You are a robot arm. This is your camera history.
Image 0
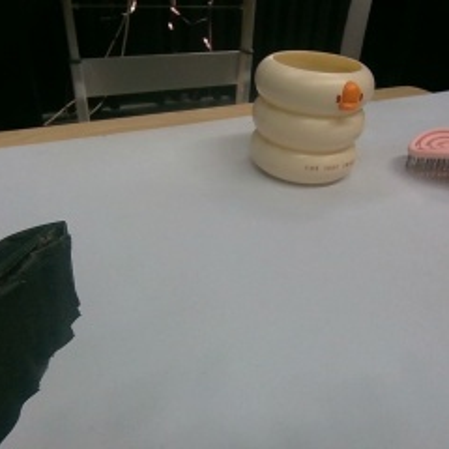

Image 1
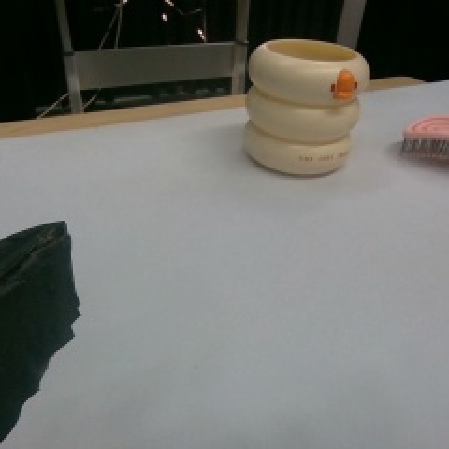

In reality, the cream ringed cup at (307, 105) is 98 mm wide.
